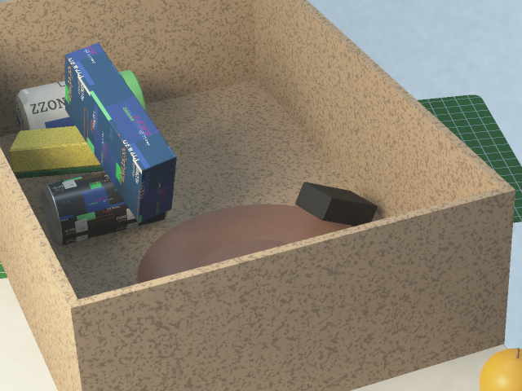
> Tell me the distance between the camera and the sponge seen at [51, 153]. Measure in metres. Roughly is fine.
That's 1.5 meters.
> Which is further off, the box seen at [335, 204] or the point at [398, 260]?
The box seen at [335, 204] is the farther one.
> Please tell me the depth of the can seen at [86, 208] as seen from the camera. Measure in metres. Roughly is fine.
Maybe 1.4 meters.
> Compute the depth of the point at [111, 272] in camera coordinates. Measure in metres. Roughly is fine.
Roughly 1.4 meters from the viewpoint.
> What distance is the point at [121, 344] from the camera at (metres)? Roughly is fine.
Roughly 1.1 meters from the viewpoint.
